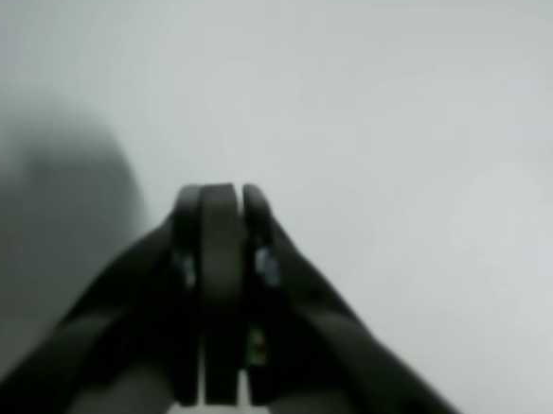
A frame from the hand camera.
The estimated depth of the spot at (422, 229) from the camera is 18 centimeters.
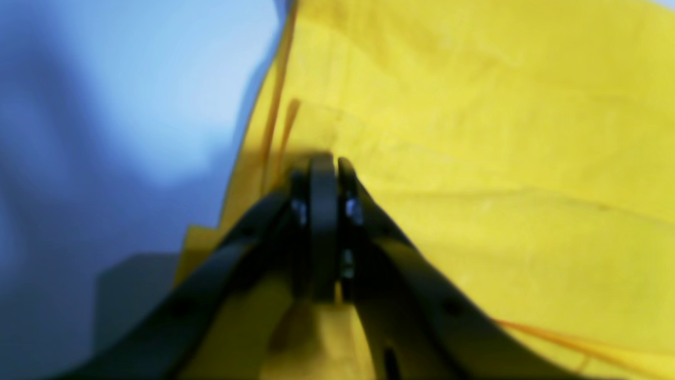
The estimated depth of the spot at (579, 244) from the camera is 15 centimeters.
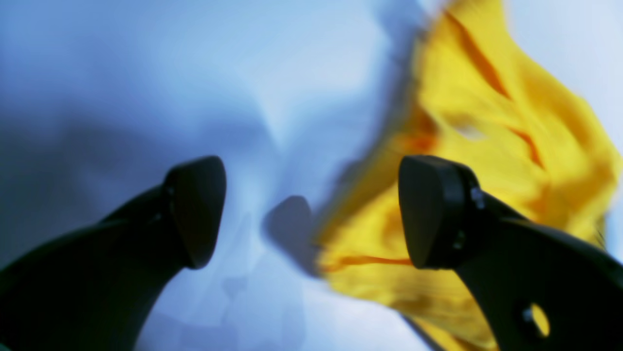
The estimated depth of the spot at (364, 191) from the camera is 20 centimeters.
